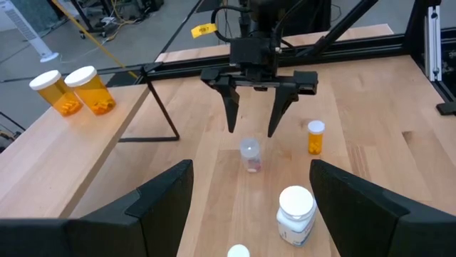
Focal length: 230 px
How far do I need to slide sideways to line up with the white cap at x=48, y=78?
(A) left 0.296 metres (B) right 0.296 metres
(A)
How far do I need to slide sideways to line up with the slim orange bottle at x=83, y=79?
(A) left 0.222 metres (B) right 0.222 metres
(A)
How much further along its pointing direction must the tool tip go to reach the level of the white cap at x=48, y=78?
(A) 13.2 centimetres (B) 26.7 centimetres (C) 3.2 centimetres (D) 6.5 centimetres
(B)
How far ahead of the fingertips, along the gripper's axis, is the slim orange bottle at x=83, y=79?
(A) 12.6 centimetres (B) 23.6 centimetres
(B)
